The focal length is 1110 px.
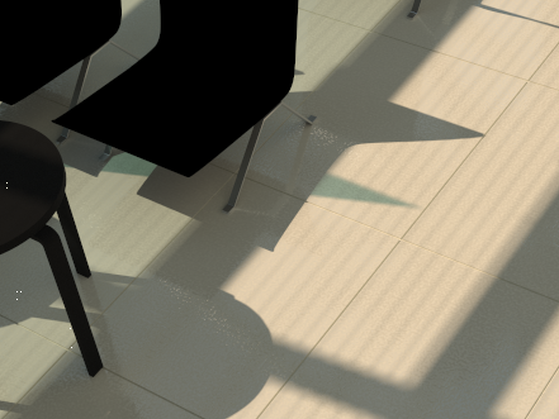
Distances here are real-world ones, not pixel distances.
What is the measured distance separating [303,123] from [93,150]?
3.12 feet

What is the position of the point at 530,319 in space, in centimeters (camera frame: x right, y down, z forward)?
(94, 41, 416)

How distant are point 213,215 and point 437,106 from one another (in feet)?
3.79

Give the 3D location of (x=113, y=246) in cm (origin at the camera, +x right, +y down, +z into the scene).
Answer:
(-69, 16, 462)

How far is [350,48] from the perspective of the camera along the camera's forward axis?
545 centimetres

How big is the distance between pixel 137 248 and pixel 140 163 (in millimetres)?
522

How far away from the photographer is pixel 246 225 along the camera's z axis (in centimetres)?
464

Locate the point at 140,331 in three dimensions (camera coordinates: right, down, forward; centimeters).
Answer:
(-54, 47, 427)

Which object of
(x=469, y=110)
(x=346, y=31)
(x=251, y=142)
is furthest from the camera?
(x=346, y=31)

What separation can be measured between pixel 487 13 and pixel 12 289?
2644 mm

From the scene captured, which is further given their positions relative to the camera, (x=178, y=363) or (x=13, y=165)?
(x=178, y=363)

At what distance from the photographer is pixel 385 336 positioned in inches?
163

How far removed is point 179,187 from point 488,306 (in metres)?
1.45

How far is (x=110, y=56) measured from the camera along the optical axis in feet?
18.3

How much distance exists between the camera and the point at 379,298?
4293mm

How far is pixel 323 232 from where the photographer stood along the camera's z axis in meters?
4.58

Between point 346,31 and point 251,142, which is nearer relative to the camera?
point 251,142

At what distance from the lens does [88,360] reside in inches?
160

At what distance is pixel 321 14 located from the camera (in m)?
5.67

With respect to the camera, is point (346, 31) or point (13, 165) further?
point (346, 31)

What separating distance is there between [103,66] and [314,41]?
1.02 metres

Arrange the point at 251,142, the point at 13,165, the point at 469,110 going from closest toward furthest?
1. the point at 13,165
2. the point at 251,142
3. the point at 469,110

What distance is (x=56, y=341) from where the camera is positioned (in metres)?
4.27
